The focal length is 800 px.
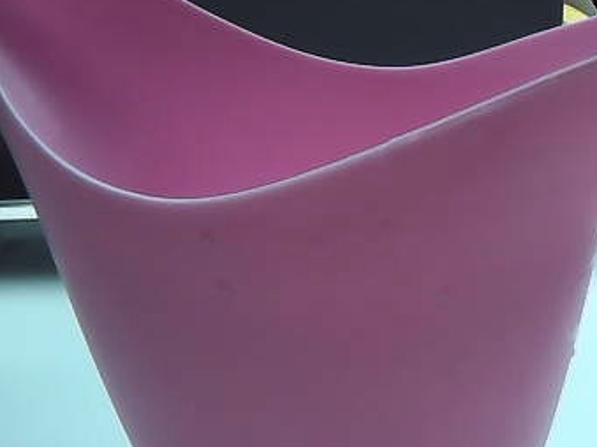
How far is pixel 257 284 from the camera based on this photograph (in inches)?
5.81

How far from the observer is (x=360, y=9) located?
57.9 centimetres

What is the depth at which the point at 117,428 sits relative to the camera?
40.3cm

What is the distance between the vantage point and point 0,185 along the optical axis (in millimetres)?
666

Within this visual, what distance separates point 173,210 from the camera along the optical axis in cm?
14.2

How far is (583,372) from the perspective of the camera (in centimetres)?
40.0
